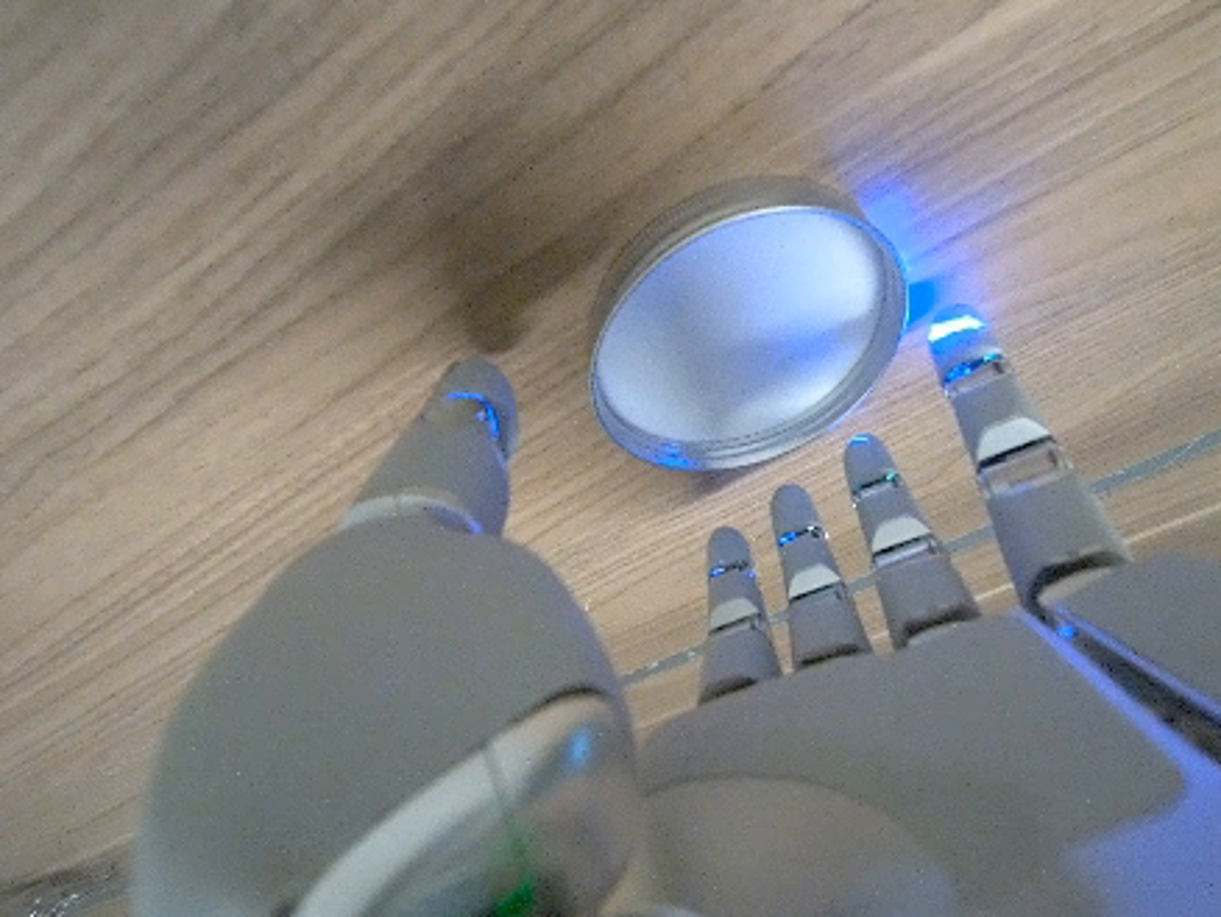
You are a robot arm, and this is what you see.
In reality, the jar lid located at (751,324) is 8 cm wide.
